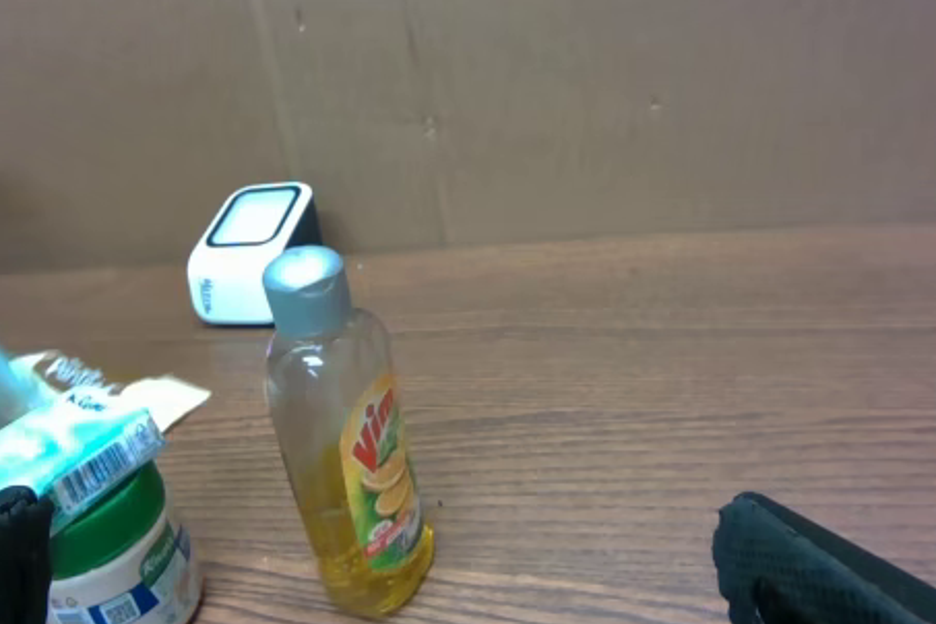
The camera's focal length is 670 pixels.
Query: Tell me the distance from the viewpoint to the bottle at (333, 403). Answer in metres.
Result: I'd estimate 0.254 metres.
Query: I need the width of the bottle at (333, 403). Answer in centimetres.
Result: It's about 4.9 centimetres across.
